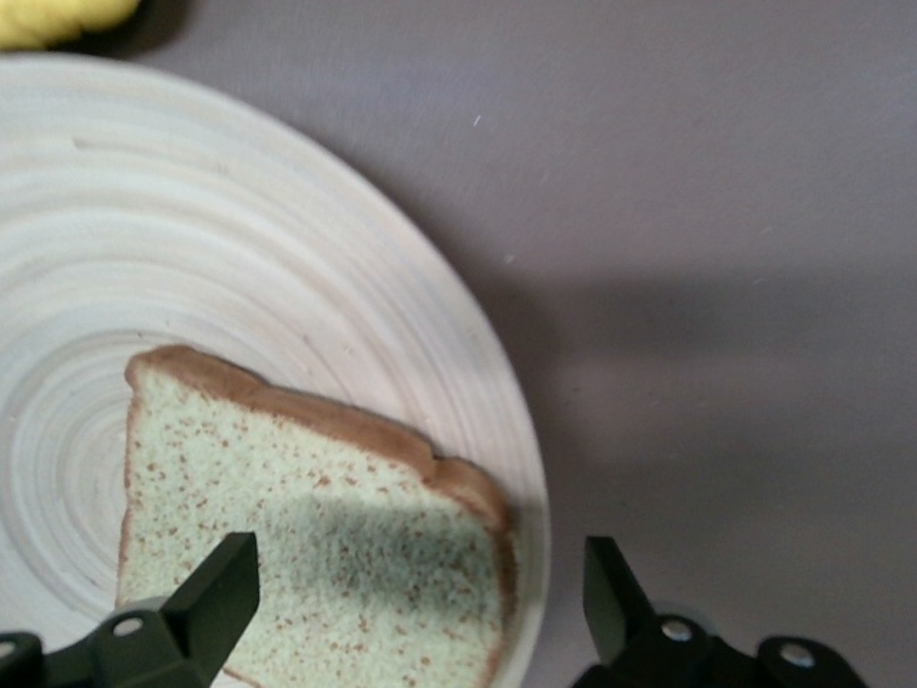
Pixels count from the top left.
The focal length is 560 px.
To line the hand up with the plate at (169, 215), how far left or right, and how far up or down (millimeters)? Reply in plain English.

Roughly 83mm to the left and 99mm up.

Fingertips to the bread at (387, 538), what's the distance (millimeters)? Reply in plain English.

Estimated at 15mm.

How far does the arm still need to advance before the fingertips are even with the plate (millimeters)? Reply in plain English.

Close to 25mm.

